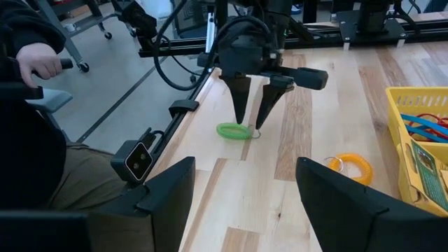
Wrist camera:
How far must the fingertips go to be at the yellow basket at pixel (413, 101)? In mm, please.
324 mm
